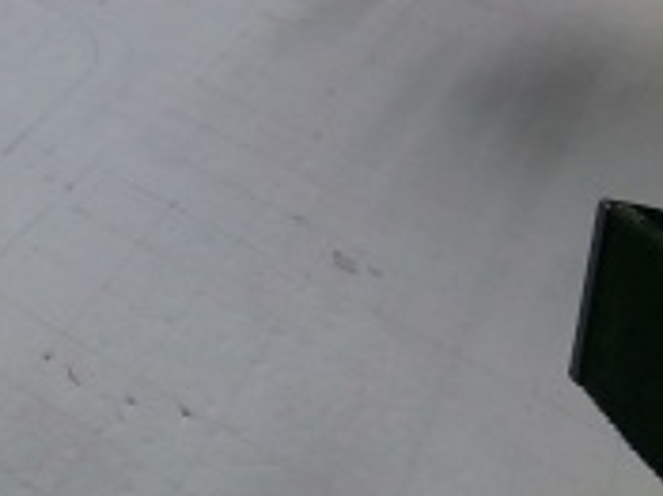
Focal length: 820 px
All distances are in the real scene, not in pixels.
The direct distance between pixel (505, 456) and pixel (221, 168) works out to 12.2 cm.
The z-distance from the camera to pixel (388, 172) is 29.3 cm.
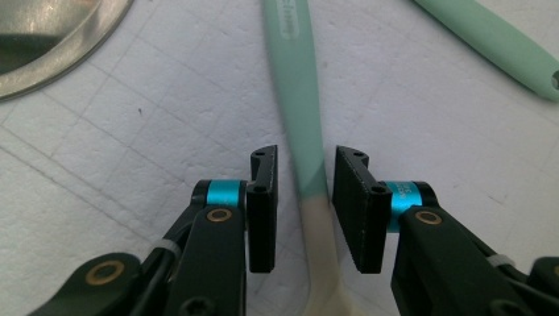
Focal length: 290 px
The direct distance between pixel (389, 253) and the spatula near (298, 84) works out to 6.9 cm.
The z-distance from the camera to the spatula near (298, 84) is 11.1 cm.
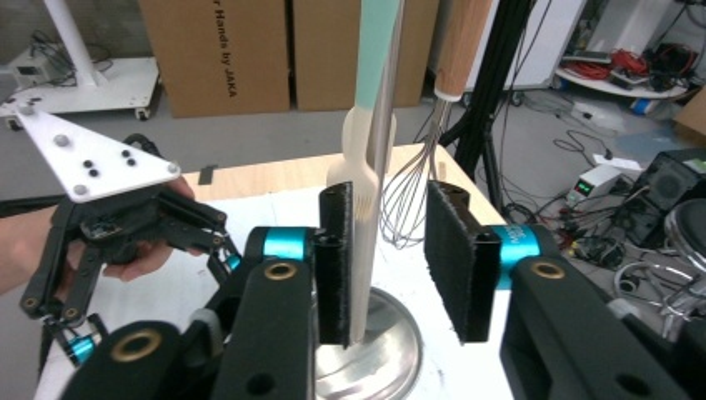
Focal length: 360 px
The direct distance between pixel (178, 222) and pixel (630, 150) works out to 255.6 cm.
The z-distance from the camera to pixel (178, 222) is 28.3 cm.
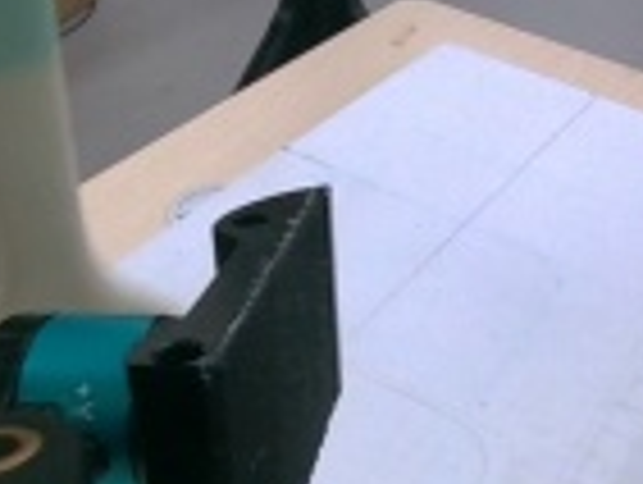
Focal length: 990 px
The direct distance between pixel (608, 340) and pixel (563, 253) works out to 7.2 cm.
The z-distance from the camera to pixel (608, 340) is 50.1 cm.
